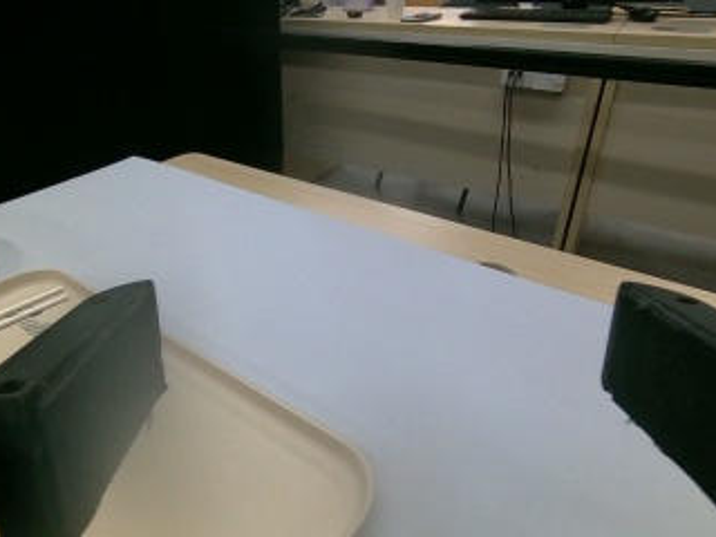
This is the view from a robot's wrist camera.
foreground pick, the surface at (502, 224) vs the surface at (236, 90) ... The surface at (236, 90)
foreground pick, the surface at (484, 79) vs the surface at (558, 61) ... The surface at (558, 61)
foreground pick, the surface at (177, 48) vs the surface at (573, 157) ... The surface at (177, 48)
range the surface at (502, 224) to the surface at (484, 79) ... 0.47 m
